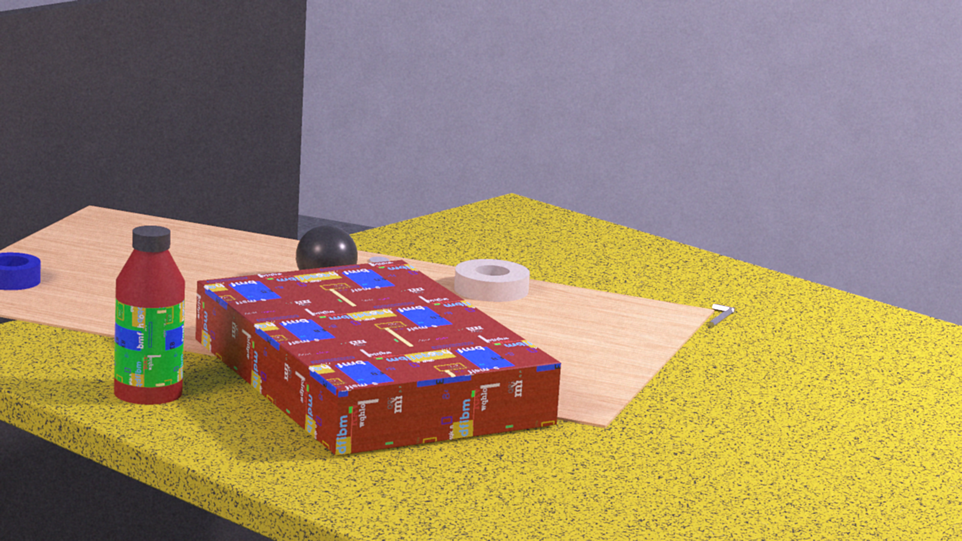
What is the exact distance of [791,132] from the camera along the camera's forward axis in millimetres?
4534

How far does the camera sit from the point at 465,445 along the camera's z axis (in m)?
1.997

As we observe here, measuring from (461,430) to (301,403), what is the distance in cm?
12.6

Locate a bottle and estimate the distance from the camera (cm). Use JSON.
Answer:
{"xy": [149, 321], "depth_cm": 201.8}

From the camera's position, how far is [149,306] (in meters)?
2.015

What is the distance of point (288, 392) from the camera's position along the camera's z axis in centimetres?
202.1

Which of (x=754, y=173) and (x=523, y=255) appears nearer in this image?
(x=523, y=255)

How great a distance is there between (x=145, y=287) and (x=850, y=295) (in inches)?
28.92

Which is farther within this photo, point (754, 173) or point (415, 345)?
point (754, 173)

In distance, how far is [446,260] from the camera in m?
2.452

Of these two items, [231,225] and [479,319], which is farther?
[231,225]

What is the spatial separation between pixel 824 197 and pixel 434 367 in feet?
8.645

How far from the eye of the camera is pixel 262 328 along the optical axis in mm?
2061

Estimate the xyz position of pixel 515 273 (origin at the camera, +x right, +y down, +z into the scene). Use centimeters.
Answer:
(3.2, 0.3, 235.3)

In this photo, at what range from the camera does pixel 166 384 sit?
2.040m

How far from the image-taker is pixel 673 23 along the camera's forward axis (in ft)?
14.961

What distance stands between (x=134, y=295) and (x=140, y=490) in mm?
868

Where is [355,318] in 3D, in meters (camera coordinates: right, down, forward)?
(-0.103, 0.039, 2.100)
